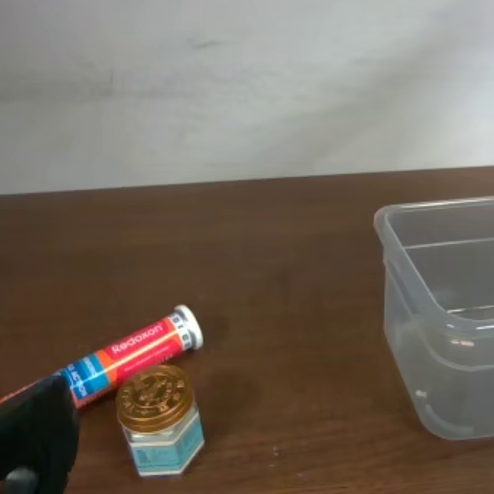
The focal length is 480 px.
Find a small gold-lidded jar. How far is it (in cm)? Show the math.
Position in the image: (157, 411)
Edges: (126, 435), (196, 410)
Span in pixels = √((196 - 126)² + (435 - 410)²) = 74 px
Physical span ≈ 3.8 cm
Distance = focal length × physical span / span in pixels = 480 × 3.8 / 74 = 24.6 cm
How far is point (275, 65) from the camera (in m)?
0.557
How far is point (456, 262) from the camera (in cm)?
35.5
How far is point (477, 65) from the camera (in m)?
0.583
